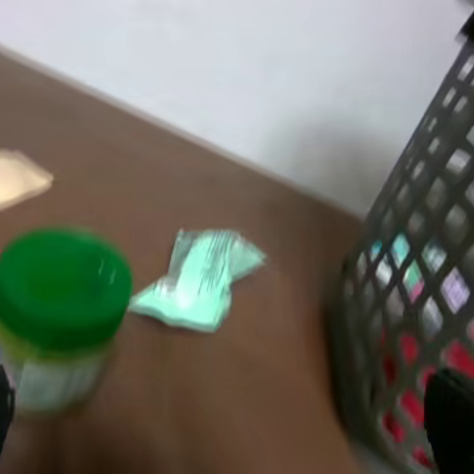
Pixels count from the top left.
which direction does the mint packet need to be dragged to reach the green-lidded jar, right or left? left
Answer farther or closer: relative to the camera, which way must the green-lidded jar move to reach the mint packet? farther
